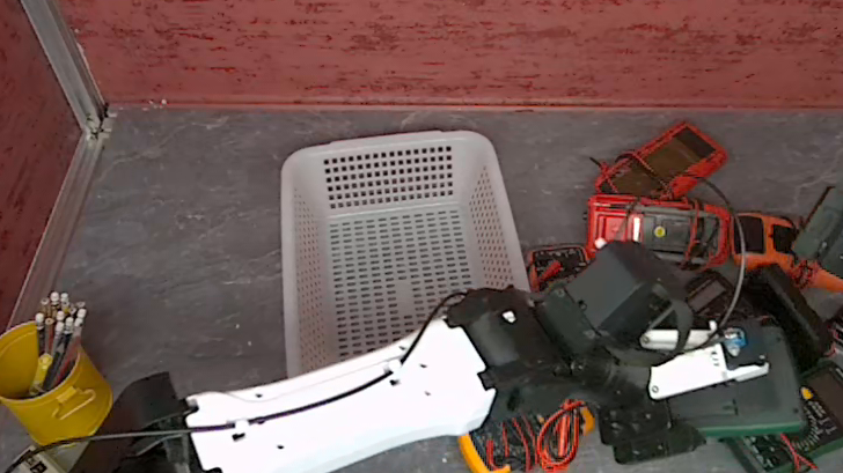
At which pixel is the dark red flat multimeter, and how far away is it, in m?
(667, 164), 1.132 m
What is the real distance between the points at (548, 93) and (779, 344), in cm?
61.8
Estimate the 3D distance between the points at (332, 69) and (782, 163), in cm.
64.9
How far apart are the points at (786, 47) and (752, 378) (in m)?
0.684
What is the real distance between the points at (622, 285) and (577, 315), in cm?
3.8
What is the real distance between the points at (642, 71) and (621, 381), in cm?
68.5
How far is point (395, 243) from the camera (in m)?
1.076
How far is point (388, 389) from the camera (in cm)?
50.0
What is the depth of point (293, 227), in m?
0.969
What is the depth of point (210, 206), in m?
1.117
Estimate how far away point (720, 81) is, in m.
1.236
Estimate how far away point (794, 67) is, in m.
1.217
